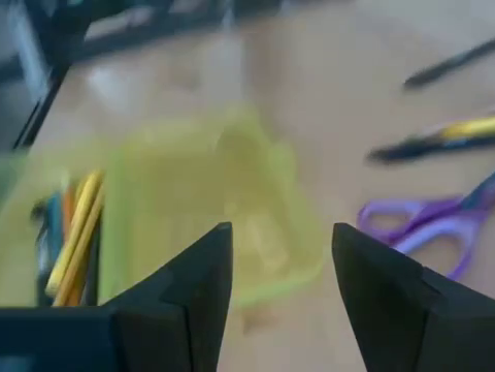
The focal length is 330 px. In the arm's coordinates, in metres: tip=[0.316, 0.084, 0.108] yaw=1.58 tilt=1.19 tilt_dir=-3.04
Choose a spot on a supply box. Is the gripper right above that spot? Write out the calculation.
Supply box: pixel (185, 196)
Spot straight below the gripper: (324, 367)
Gap right in the image ~ -0.103 m
Gap up in the image ~ 0.148 m
Image right, in the arm's axes = (cos(yaw), sin(yaw)) = (cos(1.58), sin(1.58)) = (-0.009, 1.000)
Image up, in the arm's axes = (-sin(yaw), cos(yaw)) = (-1.000, -0.009)
Move = gap right * image right + gap up * image up = -0.103 * (-0.009, 1.000) + 0.148 * (-1.000, -0.009) = (-0.147, -0.104) m
Target = tip + move = (0.316, 0.084) + (-0.147, -0.104) = (0.169, -0.020) m
Distance to move = sqrt((-0.147)**2 + (-0.104)**2) = 0.180 m
Lined up (within 0.02 m)? 0.180 >= 0.02, so no
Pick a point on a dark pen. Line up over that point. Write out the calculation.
Dark pen: pixel (422, 145)
Spot straight below the gripper: (324, 367)
Gap right in the image ~ 0.111 m
Gap up in the image ~ 0.167 m
Image right, in the arm's axes = (cos(yaw), sin(yaw)) = (cos(1.58), sin(1.58)) = (-0.009, 1.000)
Image up, in the arm's axes = (-sin(yaw), cos(yaw)) = (-1.000, -0.009)
Move = gap right * image right + gap up * image up = 0.111 * (-0.009, 1.000) + 0.167 * (-1.000, -0.009) = (-0.168, 0.109) m
Target = tip + move = (0.316, 0.084) + (-0.168, 0.109) = (0.148, 0.193) m
Distance to move = sqrt((-0.168)**2 + 0.109**2) = 0.200 m
Lined up already (within 0.02 m)? 0.200 >= 0.02, so no
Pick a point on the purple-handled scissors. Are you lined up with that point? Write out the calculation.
Purple-handled scissors: pixel (448, 211)
Spot straight below the gripper: (324, 367)
Gap right in the image ~ 0.102 m
Gap up in the image ~ 0.091 m
Image right, in the arm's axes = (cos(yaw), sin(yaw)) = (cos(1.58), sin(1.58)) = (-0.009, 1.000)
Image up, in the arm's axes = (-sin(yaw), cos(yaw)) = (-1.000, -0.009)
Move = gap right * image right + gap up * image up = 0.102 * (-0.009, 1.000) + 0.091 * (-1.000, -0.009) = (-0.092, 0.101) m
Target = tip + move = (0.316, 0.084) + (-0.092, 0.101) = (0.224, 0.185) m
Distance to move = sqrt((-0.092)**2 + 0.101**2) = 0.137 m
Lined up (within 0.02 m)? 0.137 >= 0.02, so no
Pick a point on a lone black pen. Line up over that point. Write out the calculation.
Lone black pen: pixel (458, 59)
Spot straight below the gripper: (324, 367)
Gap right in the image ~ 0.198 m
Gap up in the image ~ 0.305 m
Image right, in the arm's axes = (cos(yaw), sin(yaw)) = (cos(1.58), sin(1.58)) = (-0.009, 1.000)
Image up, in the arm's axes = (-sin(yaw), cos(yaw)) = (-1.000, -0.009)
Move = gap right * image right + gap up * image up = 0.198 * (-0.009, 1.000) + 0.305 * (-1.000, -0.009) = (-0.307, 0.195) m
Target = tip + move = (0.316, 0.084) + (-0.307, 0.195) = (0.009, 0.279) m
Distance to move = sqrt((-0.307)**2 + 0.195**2) = 0.364 m
Lined up already (within 0.02 m)? 0.364 >= 0.02, so no
